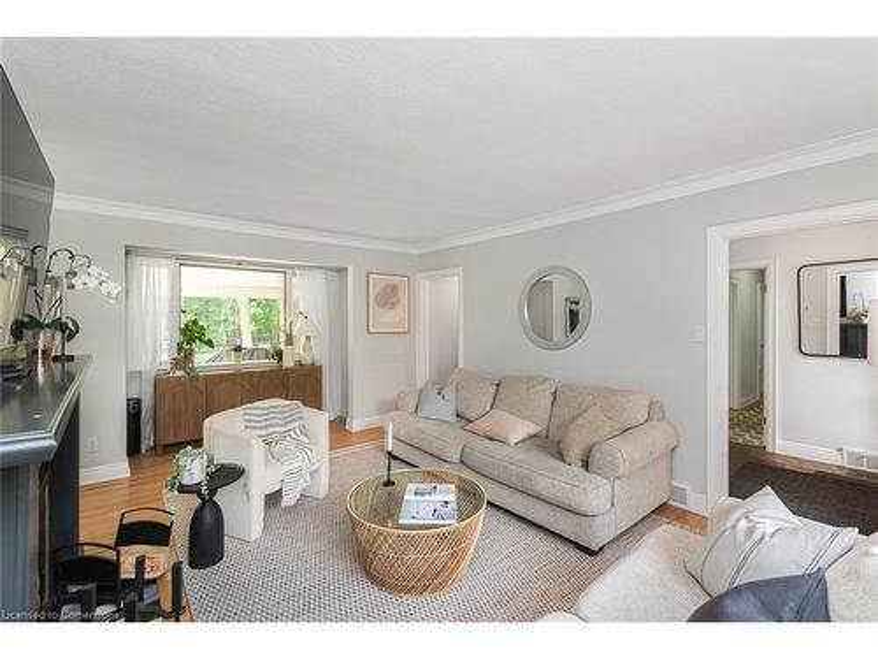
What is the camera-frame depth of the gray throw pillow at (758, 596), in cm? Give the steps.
Edges: (689, 617), (830, 617)
True size across the view ≈ 29.0 cm
Size in the image = 830 - 689 = 141 px
Focal length ≈ 400 px
Distance from the camera = focal length · true size / size in the image = 400 · 29.0 / 141 = 82.3 cm
